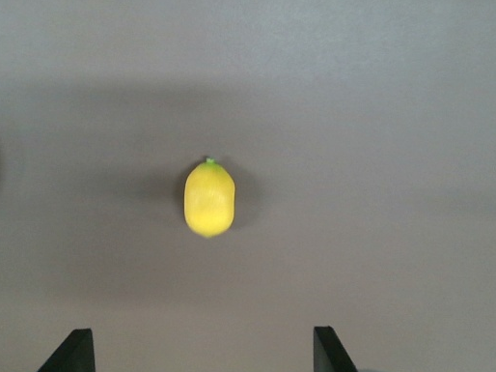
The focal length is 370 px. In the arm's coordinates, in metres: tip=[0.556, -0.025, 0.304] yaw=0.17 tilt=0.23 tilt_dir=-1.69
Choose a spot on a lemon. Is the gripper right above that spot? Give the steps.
Lemon: pixel (210, 186)
Spot straight below the gripper: (234, 162)
Offset right in the picture: about -0.024 m
Offset up in the picture: about -0.014 m
Picture right, in the arm's axes = (cos(yaw), sin(yaw)) = (cos(0.17), sin(0.17)) = (0.986, 0.169)
Picture up, in the arm's axes = (-sin(yaw), cos(yaw)) = (-0.169, 0.986)
Move = offset right * picture right + offset up * picture up = -0.024 * (0.986, 0.169) + (-0.014) * (-0.169, 0.986) = (-0.021, -0.018) m
Goal = tip + move = (0.556, -0.025) + (-0.021, -0.018) = (0.535, -0.043) m
Length of the move = sqrt((-0.021)^2 + (-0.018)^2) = 0.028 m
Lined up (within 0.02 m)? 0.028 >= 0.02, so no
